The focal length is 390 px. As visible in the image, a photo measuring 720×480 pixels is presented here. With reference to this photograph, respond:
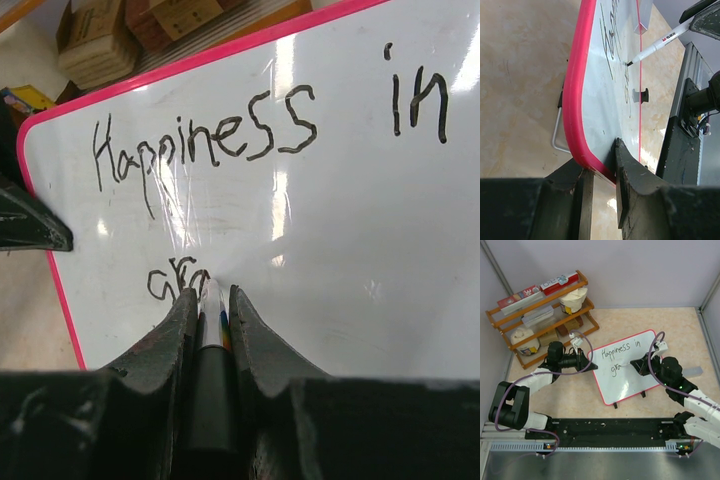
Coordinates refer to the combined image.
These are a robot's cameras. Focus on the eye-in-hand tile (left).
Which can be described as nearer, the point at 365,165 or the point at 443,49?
the point at 443,49

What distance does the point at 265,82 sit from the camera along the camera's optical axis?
7.23 inches

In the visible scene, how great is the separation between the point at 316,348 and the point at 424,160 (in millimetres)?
106

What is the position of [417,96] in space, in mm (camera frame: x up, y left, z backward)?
(58, -71, -159)

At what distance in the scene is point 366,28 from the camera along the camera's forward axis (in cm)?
16.1

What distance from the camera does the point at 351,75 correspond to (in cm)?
16.7

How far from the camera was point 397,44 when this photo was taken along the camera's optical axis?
15.8 cm

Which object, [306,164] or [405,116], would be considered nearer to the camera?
[405,116]

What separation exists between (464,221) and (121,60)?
485 mm

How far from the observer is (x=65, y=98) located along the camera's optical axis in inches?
22.45

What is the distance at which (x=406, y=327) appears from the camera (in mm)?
184

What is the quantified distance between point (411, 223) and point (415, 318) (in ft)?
0.146

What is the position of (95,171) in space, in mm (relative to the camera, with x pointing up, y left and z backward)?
(43, 91, -243)

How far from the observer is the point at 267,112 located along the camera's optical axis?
18.7cm

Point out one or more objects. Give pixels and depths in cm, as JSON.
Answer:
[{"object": "whiteboard", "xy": [387, 250], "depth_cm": 17.9}]

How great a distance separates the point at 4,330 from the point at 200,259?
385 mm

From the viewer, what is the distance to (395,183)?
17.1cm
